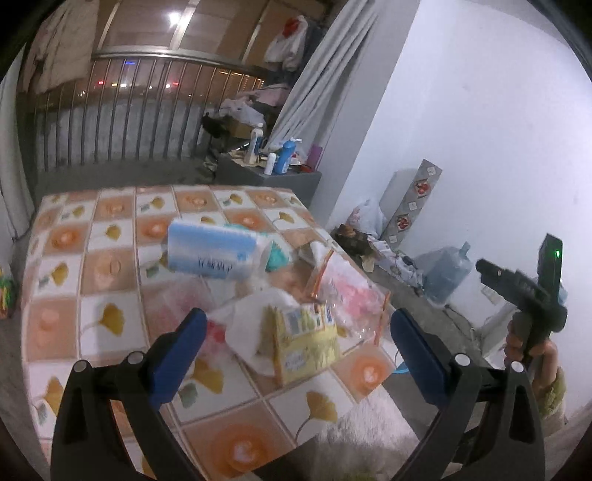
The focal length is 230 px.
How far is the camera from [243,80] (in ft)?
5.77

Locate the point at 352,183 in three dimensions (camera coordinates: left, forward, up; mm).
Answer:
(-379, 1439, 441)

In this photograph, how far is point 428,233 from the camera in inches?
60.14

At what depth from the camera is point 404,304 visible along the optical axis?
1249 mm

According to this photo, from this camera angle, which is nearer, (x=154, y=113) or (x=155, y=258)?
(x=155, y=258)

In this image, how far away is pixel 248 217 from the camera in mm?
502

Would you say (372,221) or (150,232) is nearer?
(150,232)

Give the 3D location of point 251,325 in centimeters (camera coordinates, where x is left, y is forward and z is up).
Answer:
(4.8, 23.5, -8.2)

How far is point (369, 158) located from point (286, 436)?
4.964ft

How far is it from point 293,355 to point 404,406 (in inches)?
32.39

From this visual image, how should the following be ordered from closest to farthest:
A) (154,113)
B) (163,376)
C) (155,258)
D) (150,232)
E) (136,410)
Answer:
(136,410) → (163,376) → (155,258) → (150,232) → (154,113)

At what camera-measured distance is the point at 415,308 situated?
1.26 m

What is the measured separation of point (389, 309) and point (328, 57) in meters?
1.46

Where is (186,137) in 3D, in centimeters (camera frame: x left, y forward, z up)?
(107.8, 187.2, 111.3)

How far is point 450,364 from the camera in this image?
0.06 m

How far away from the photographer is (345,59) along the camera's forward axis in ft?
3.49

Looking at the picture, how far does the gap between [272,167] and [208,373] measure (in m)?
0.96

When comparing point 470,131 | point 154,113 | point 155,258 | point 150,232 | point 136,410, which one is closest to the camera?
point 136,410

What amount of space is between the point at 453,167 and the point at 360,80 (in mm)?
895

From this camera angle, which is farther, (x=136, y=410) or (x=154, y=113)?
(x=154, y=113)

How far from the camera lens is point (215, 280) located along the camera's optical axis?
33.0cm

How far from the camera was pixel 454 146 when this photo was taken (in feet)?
4.09

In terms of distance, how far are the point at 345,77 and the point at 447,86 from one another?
84.8 centimetres
